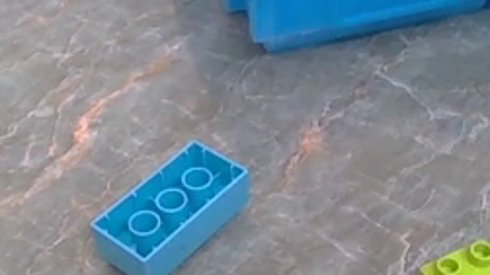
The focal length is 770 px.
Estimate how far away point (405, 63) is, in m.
0.404
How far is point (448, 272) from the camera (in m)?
0.297
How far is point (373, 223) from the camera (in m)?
0.332
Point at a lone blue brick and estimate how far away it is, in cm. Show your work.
Position in the image: (168, 213)
Edges: (111, 265), (229, 159)
Size in the image = √((229 − 111)² + (265 − 159)²) = 159 px
Actual size ≈ 6.8 cm
Distance = focal length × actual size / size in the image = 770 × 6.8 / 159 = 32.9 cm
